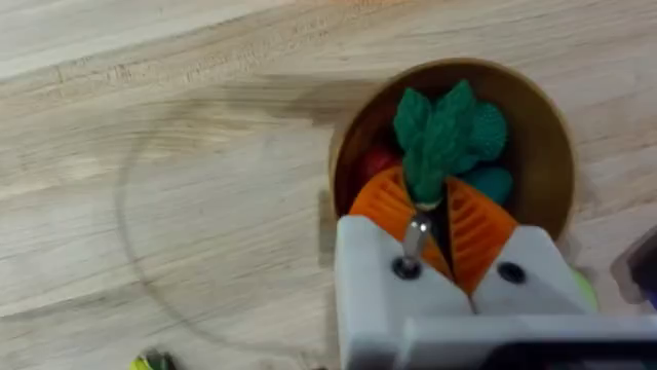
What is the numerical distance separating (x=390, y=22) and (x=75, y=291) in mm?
345

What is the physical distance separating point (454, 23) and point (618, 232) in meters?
0.225

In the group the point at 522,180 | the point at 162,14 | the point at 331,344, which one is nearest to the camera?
the point at 522,180

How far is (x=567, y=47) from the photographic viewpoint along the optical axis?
32.7 cm

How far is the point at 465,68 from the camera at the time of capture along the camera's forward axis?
0.235 m

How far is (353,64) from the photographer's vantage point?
32.3cm

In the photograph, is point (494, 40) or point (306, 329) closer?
point (306, 329)

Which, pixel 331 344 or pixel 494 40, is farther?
pixel 494 40

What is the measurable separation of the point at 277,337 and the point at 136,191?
0.166m

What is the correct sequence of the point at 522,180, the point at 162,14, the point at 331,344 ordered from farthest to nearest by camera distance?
the point at 162,14
the point at 331,344
the point at 522,180

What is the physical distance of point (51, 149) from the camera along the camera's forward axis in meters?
0.312

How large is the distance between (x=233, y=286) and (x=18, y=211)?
187 mm

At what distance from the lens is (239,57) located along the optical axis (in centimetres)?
32.2

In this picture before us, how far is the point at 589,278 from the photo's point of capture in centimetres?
30.7

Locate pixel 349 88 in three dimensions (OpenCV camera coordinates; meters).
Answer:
(0.021, -0.086, 0.321)

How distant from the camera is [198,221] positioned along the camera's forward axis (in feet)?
1.009

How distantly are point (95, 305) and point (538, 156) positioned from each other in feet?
1.137

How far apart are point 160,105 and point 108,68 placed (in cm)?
5.6

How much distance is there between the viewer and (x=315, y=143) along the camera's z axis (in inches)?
12.42

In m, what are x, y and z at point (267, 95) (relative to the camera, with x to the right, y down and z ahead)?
(-0.050, -0.080, 0.319)

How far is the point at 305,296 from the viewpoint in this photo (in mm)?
302

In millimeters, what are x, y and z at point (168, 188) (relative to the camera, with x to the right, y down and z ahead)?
(-130, 0, 310)
